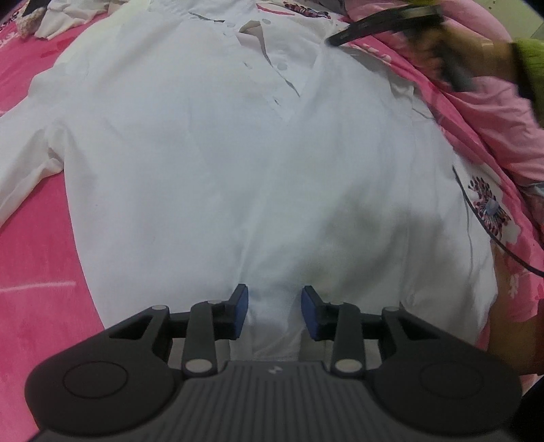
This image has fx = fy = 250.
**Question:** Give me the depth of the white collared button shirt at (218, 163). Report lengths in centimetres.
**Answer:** 18.3 centimetres.

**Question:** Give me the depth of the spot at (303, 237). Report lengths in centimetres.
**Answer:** 17.5 centimetres.

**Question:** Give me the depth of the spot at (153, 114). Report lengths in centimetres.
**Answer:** 18.7 centimetres.

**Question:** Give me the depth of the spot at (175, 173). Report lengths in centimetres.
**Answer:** 17.2 centimetres.

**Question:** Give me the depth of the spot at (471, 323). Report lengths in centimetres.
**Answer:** 20.2 centimetres.

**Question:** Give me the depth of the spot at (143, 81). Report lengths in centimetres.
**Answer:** 20.0 centimetres.

